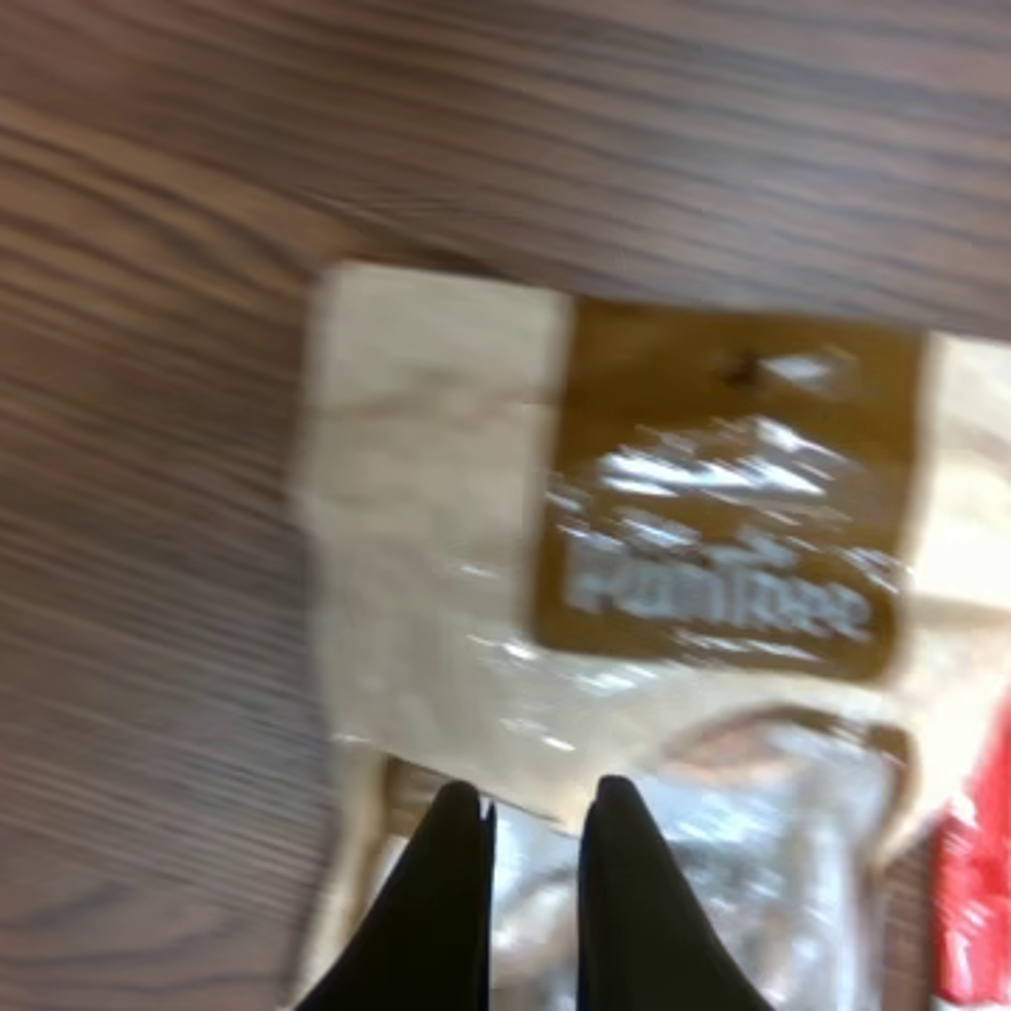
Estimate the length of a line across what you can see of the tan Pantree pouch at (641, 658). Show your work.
Physical span ≈ 14.0 cm
Opposite edges: (318, 621), (1001, 701)
Apparent span = sqrt((1001 - 318)^2 + (701 - 621)^2) = 688 px
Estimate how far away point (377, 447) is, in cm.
16.6
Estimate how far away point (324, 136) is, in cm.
16.7
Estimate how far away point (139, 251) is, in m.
0.173
